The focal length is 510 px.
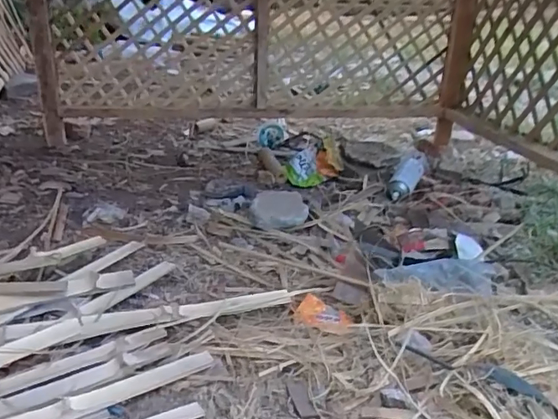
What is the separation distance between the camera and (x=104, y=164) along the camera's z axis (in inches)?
51.36

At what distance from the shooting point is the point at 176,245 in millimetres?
1000

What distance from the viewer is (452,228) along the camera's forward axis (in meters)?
1.126

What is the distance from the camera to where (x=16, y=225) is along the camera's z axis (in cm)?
100.7

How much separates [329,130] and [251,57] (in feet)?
1.484

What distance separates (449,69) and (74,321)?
4.376 feet

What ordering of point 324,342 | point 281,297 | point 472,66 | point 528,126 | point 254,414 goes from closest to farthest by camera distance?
point 254,414 → point 324,342 → point 281,297 → point 528,126 → point 472,66

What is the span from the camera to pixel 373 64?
1636 mm

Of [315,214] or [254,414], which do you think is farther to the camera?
[315,214]

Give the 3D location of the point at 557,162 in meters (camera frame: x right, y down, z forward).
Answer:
(0.620, -0.105, 1.134)

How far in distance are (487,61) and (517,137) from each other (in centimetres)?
32.0

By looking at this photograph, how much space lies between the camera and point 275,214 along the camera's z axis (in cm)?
110.3

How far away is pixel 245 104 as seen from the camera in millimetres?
1558

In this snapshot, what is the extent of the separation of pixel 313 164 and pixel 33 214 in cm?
73.6

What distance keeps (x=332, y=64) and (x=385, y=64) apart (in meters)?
0.174

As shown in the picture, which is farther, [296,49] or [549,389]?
[296,49]

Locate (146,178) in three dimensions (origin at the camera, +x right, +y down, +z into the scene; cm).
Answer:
(-33.3, -7.7, 127.6)

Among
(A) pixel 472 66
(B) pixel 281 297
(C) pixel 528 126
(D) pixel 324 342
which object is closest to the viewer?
(D) pixel 324 342

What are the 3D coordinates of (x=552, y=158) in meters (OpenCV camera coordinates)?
(0.613, -0.114, 1.141)

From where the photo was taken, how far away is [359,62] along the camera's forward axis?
5.400 ft

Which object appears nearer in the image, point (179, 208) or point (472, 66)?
point (179, 208)

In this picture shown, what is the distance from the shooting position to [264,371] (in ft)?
2.244

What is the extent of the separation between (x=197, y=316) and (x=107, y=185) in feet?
1.986
